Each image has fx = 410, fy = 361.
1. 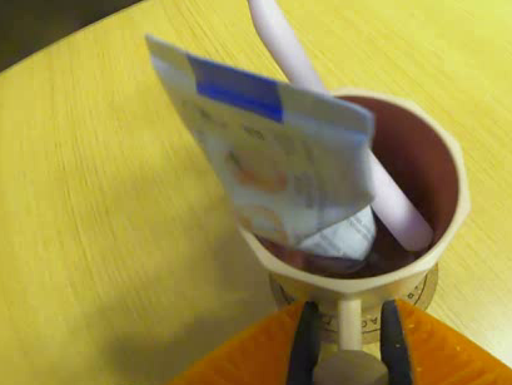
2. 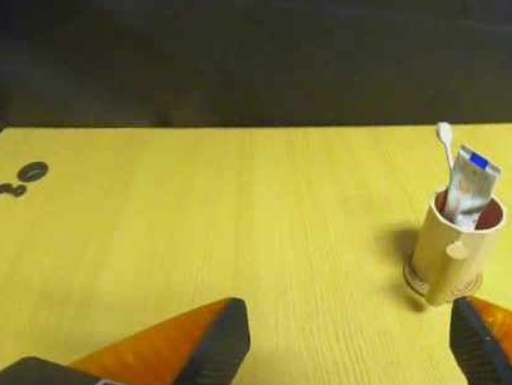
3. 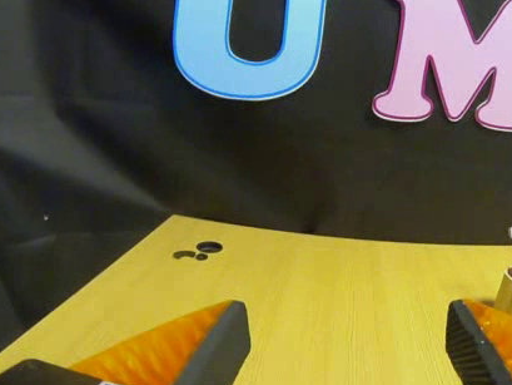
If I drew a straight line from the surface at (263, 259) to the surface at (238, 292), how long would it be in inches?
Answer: Around 5.3 in
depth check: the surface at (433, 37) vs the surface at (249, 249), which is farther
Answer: The surface at (249, 249)
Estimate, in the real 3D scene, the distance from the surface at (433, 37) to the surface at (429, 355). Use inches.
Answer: Around 23.7 in
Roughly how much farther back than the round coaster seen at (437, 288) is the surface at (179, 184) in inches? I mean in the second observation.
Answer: Around 7.7 in
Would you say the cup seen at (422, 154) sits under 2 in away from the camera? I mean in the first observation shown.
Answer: Nope
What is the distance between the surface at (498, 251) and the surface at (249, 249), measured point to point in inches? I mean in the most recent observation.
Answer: Around 21.5 in
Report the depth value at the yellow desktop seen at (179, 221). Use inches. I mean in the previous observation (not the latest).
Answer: Around 18.6 in
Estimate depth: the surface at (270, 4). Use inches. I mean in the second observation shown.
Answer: Around 17.1 in
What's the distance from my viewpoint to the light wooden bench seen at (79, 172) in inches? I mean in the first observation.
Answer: Around 10.6 in
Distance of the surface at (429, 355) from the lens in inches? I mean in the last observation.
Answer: Around 18.9 in
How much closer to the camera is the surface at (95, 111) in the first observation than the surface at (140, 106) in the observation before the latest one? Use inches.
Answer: 11.0 in
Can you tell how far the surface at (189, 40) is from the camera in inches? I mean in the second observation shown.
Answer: Around 18.9 in
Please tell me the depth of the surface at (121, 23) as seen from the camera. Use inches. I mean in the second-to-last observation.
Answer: Around 17.9 in
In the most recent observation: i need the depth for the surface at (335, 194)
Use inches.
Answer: Around 31.8 in
